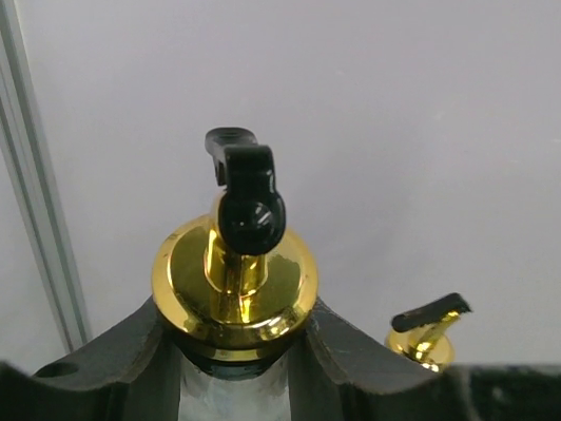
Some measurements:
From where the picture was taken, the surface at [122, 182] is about 43.4 centimeters away.
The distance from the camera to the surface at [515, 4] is 26.9 centimeters.
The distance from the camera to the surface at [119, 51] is 35.9 centimeters.
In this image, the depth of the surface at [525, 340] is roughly 38.3 centimeters.
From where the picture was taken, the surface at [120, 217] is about 46.3 centimeters away.
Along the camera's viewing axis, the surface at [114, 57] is 36.4 centimeters out.
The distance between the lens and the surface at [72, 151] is 43.4 centimeters.
